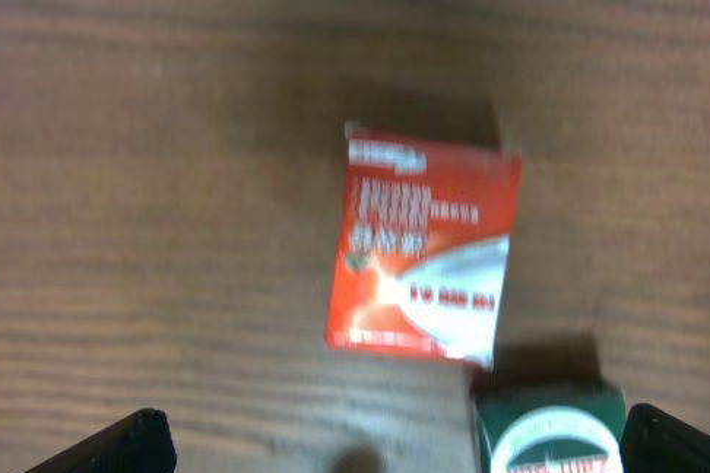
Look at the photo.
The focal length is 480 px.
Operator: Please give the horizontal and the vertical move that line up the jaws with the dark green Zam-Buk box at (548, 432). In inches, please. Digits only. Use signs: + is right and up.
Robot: 2.7, -3.1
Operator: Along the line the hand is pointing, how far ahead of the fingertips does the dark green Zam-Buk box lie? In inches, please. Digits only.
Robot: 3.0
